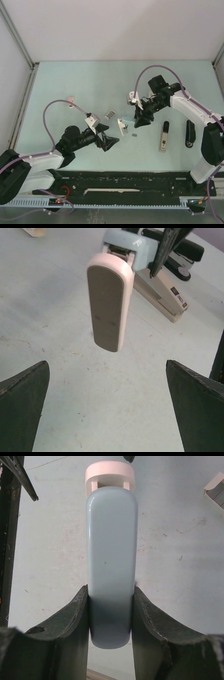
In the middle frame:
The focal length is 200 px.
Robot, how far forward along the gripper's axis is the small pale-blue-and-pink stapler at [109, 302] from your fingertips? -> 2.4cm.
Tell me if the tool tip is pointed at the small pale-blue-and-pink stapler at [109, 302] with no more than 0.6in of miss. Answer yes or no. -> No.
